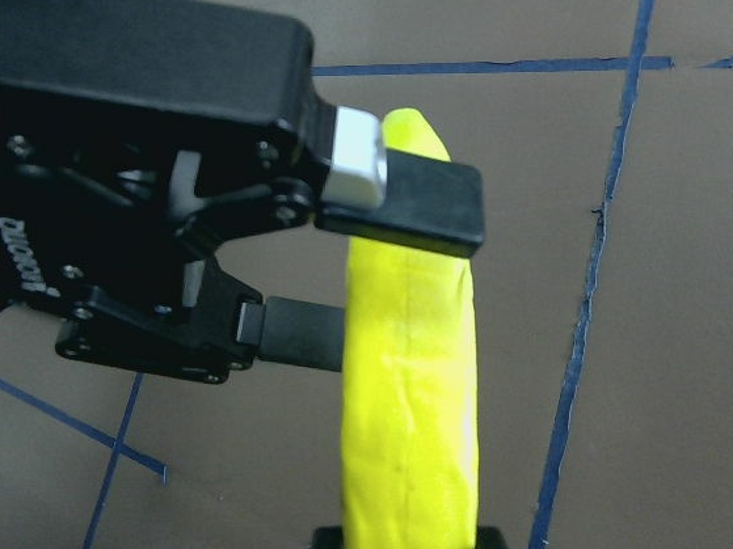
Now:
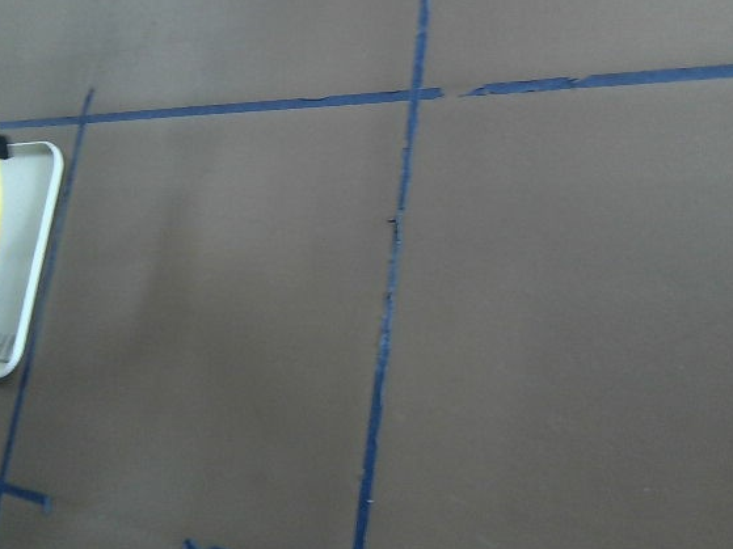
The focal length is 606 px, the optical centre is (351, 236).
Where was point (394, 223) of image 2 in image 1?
[598, 214]
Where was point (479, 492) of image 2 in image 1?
out of view
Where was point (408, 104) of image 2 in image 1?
[625, 73]
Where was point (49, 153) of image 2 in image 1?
hidden
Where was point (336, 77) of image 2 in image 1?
[532, 39]
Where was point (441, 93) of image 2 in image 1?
[671, 63]
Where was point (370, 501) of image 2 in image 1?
[543, 539]
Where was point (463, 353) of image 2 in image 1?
[681, 380]
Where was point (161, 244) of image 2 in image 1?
hidden
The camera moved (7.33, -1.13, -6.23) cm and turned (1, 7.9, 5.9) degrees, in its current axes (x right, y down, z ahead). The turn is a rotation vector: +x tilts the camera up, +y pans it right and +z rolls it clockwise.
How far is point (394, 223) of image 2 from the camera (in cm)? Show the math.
Same point in image 1: (598, 214)
Lens distortion: small
With the camera's turn undone = (598, 214) rotated by (-1, -7.9, -5.9) degrees = (502, 205)
Shift in x = 502 - 394 = 108 px
Pixels from centre = 502 - 351 = 151 px
Depth = (focal length · move right - pixels from centre · move ahead) / shift = (606 · 7.33 - 151 · (-6.23)) / 108 = (4441.98 - (-940.73)) / 108 = 5382.71 / 108 = 49.8 cm
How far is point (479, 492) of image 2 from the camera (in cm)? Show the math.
Same point in image 1: out of view, so can't triangulate
Depth by eye ≈ 42.9 cm
